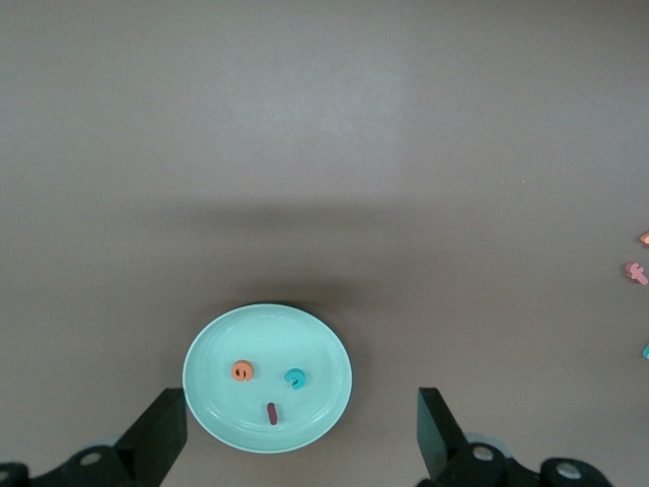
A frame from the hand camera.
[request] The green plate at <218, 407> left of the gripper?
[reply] Yes.
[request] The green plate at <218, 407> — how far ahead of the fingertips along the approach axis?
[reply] 30.4 centimeters.
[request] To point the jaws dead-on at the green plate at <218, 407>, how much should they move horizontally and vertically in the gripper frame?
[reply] 12.5 centimeters to the left, then 16.1 centimeters down.
